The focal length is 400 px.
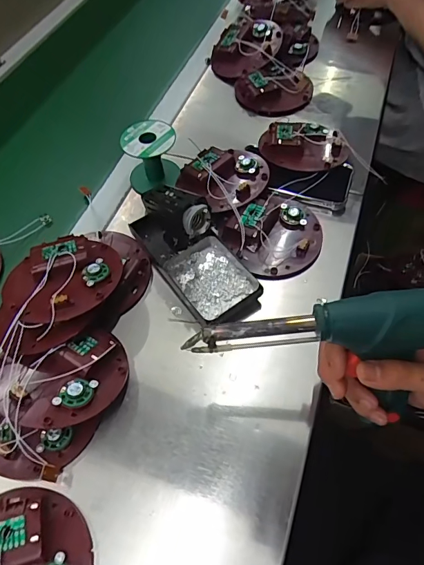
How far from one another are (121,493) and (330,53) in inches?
30.93

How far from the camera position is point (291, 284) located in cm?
44.3

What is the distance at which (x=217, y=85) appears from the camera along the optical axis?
674 mm

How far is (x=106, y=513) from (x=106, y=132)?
1.79 m

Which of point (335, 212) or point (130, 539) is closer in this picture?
point (130, 539)

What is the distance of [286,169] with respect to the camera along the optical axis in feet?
1.69

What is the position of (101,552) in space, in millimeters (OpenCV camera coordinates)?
(-90, 219, 323)

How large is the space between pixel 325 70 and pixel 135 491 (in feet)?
2.14

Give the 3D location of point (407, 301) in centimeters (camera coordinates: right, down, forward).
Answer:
(13.6, 1.3, 27.8)

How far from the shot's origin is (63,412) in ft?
1.15

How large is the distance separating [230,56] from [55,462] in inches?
25.29

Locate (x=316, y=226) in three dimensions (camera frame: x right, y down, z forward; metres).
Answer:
(0.127, -0.068, 0.484)

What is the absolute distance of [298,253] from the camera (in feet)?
1.52

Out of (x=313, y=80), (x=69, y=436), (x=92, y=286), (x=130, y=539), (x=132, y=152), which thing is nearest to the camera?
(x=130, y=539)

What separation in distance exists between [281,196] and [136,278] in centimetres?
21.5

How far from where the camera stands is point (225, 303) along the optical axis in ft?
1.41

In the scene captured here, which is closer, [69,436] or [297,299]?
[69,436]

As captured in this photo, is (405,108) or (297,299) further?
(405,108)

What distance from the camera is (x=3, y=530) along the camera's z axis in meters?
0.32

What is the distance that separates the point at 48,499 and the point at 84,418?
71 mm

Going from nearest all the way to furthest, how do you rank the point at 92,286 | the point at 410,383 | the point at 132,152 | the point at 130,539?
the point at 410,383
the point at 130,539
the point at 92,286
the point at 132,152

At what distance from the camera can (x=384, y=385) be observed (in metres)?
0.29

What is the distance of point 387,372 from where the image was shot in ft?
0.94
